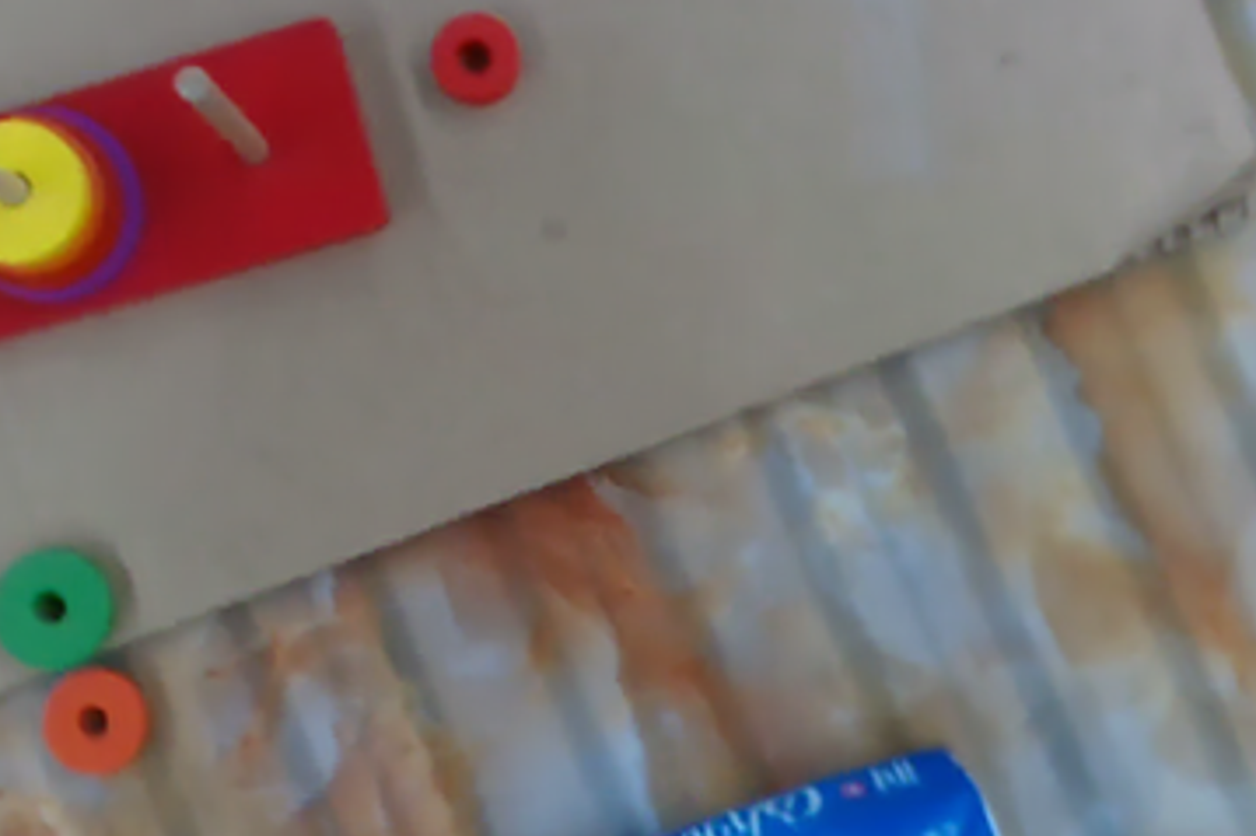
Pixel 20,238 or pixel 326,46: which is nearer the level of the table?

pixel 326,46

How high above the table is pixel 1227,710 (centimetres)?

0.0

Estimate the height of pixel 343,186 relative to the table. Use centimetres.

1.8

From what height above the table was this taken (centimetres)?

44.7

